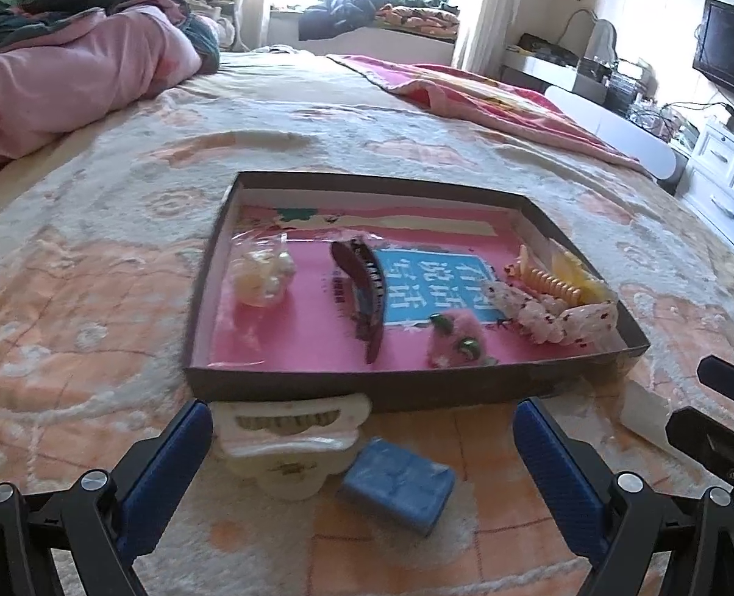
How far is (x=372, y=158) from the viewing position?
47.7 cm

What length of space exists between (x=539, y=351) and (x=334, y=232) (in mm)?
195

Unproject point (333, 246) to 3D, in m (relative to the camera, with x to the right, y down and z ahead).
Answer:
(-0.024, -0.038, 0.274)

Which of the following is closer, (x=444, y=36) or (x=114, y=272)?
(x=114, y=272)

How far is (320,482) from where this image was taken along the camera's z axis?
15.3 cm

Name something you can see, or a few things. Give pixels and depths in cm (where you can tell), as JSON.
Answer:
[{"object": "dotted scrunchie", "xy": [556, 315]}, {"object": "pink fluffy clip", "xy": [453, 340], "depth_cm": 20.6}, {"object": "dark shallow box", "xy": [294, 386], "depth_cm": 16.6}, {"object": "maroon hair clip", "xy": [367, 303]}, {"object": "pink quilt", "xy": [26, 90]}, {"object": "red blanket", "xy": [483, 102]}]

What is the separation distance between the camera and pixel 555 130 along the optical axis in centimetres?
86.5

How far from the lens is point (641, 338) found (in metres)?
0.225

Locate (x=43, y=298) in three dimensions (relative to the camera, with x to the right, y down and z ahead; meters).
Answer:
(-0.252, 0.000, 0.213)

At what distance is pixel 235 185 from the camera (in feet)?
0.997

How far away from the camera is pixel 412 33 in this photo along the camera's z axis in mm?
2287

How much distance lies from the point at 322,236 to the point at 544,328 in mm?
194

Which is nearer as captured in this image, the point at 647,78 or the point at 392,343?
the point at 392,343

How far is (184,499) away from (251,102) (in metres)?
0.699

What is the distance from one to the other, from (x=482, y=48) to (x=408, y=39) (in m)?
0.565

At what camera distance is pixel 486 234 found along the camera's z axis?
0.369 meters

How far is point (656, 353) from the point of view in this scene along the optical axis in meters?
0.271

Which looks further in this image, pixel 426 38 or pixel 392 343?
pixel 426 38
